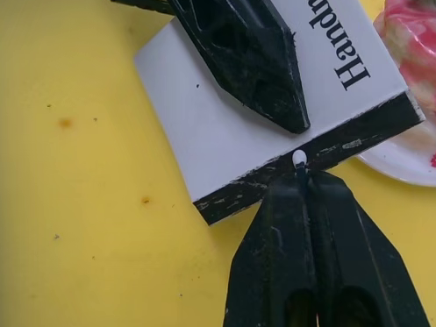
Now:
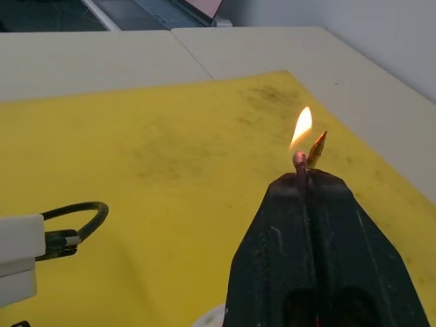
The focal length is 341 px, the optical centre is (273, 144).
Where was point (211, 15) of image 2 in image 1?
out of view
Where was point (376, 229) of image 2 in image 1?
on the gripper
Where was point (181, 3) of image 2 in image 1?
out of view
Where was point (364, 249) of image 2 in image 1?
on the gripper
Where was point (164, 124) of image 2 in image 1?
out of view
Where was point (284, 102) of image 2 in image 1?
out of view
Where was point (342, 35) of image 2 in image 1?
out of view
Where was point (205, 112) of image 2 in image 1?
out of view
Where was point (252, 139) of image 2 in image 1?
out of view
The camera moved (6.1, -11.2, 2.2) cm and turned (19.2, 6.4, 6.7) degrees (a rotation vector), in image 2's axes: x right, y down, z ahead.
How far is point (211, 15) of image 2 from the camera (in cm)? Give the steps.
Same point in image 1: out of view, so can't triangulate
Depth ≈ 90.7 cm
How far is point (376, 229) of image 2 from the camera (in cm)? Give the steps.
Same point in image 1: it moves with the camera, so can't triangulate
Depth ≈ 7.0 cm
